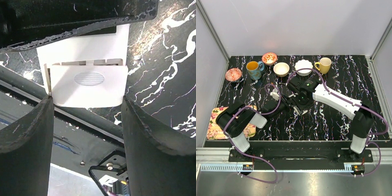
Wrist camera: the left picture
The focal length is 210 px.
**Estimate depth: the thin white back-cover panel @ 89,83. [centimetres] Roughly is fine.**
Depth: 14 centimetres.

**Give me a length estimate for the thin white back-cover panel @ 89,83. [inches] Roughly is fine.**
I'd guess 2 inches.

